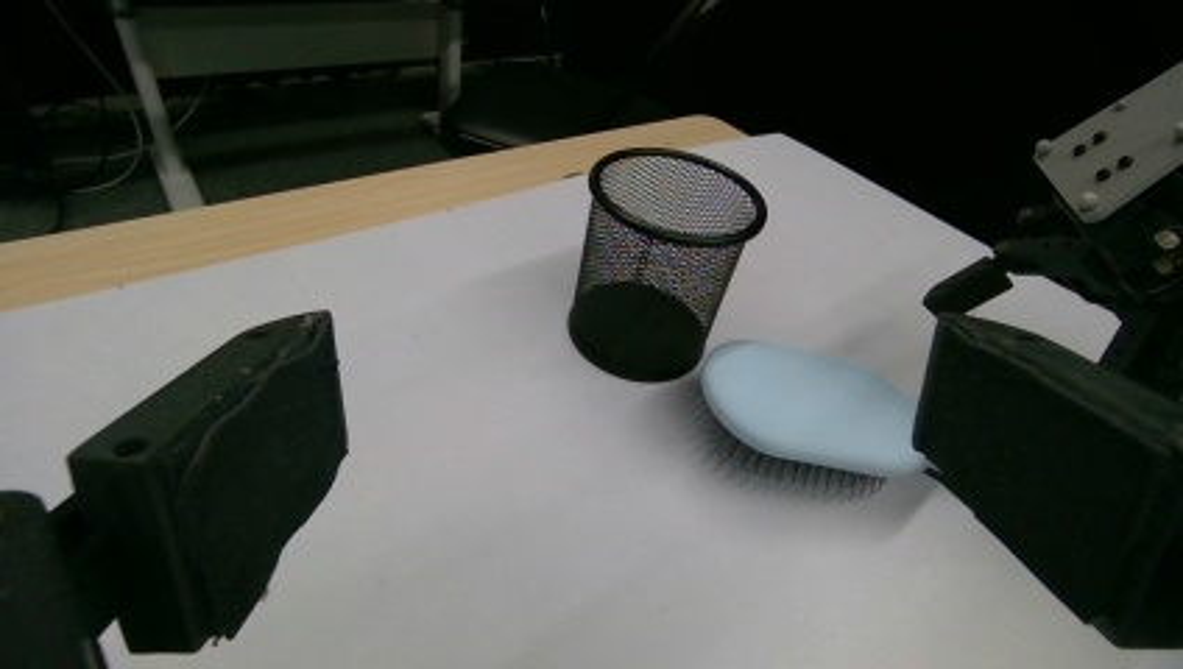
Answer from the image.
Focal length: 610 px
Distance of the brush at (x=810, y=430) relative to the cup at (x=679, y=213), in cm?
~14.1 cm
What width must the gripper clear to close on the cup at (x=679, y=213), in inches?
Somewhere near 2.9 in.
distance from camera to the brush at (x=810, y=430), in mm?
Looks like 272 mm.
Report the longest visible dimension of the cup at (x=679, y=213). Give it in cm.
Roughly 12.8 cm at its longest.
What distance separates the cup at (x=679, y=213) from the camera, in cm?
It's 34.3 cm away.
